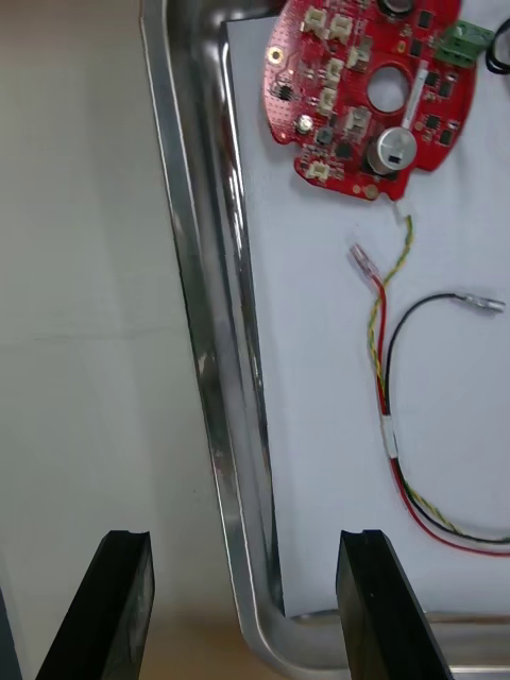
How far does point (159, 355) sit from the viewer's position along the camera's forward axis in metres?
0.221

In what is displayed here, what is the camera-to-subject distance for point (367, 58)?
0.572ft

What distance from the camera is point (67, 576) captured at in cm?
25.5

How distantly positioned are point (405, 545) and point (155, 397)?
15.4cm

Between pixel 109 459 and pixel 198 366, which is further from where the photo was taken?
pixel 109 459

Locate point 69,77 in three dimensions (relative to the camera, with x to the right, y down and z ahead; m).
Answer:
(-0.086, -0.128, 0.202)

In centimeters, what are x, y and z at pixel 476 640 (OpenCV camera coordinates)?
(11.6, 15.1, 20.8)

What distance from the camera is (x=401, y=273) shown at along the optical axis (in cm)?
19.8

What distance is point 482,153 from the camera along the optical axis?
0.184 m

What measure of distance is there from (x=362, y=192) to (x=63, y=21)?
0.164 m

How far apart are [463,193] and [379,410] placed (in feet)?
0.356

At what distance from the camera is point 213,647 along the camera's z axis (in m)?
0.252

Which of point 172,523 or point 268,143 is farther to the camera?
point 172,523

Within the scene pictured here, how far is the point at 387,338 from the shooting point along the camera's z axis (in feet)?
0.667

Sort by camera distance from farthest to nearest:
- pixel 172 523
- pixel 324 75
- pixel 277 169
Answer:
pixel 172 523, pixel 277 169, pixel 324 75

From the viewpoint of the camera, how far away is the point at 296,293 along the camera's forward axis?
0.205m

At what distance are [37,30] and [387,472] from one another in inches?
10.96
